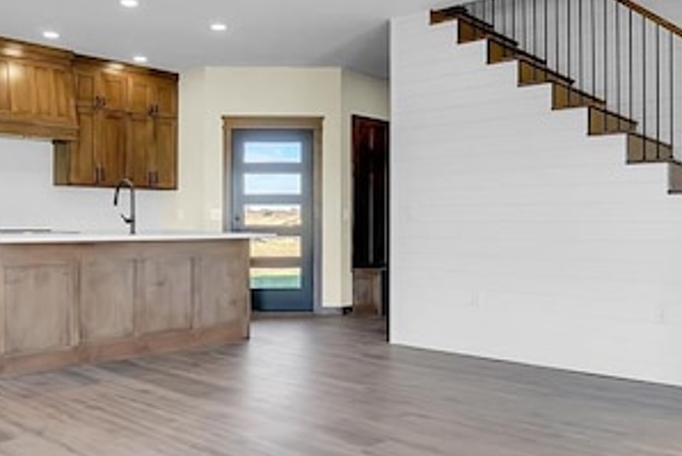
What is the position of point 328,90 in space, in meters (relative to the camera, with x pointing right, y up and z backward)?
(-0.16, 1.63, -7.85)

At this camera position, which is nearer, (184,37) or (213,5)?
(213,5)

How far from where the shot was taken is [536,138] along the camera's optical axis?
527 cm

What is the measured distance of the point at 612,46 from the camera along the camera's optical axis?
5.92 m

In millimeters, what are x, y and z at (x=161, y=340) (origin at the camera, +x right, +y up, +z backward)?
(-1500, -933, -5446)

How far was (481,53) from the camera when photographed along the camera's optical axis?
5.54 meters

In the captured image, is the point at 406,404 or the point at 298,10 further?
the point at 298,10

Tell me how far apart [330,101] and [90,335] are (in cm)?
410

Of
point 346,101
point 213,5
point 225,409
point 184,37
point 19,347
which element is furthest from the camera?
point 346,101

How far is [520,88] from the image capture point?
17.5ft

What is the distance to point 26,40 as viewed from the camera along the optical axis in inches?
259

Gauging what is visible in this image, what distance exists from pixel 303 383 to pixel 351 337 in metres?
1.89

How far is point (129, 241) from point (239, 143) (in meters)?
2.91

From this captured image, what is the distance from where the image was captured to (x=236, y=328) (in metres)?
6.08

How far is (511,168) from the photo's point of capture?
540 centimetres

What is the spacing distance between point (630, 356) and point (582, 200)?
3.86ft

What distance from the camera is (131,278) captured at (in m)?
5.26

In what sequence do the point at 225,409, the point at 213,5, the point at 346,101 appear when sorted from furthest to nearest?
the point at 346,101 > the point at 213,5 > the point at 225,409

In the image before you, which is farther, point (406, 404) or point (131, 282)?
point (131, 282)

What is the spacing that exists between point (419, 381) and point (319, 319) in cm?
303

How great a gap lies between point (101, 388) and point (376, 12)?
3840 mm

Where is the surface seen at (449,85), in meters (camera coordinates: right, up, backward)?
(0.93, 1.22, -5.72)

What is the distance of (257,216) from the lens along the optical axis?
7905 millimetres
